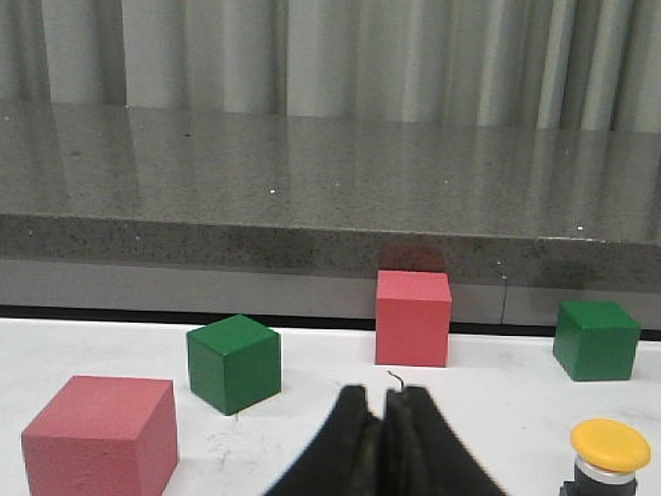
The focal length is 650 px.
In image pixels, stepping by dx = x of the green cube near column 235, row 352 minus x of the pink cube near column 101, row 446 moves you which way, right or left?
right
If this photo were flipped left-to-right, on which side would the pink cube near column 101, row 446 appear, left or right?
right
